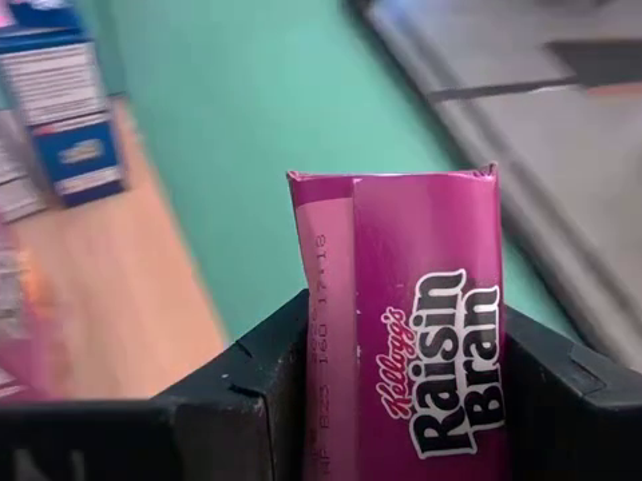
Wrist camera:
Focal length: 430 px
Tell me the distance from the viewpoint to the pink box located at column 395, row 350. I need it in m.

0.074

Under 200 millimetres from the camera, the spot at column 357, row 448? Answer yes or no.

Yes.

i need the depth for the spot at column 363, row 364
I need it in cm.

7.5

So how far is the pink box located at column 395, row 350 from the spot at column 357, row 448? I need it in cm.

1.8

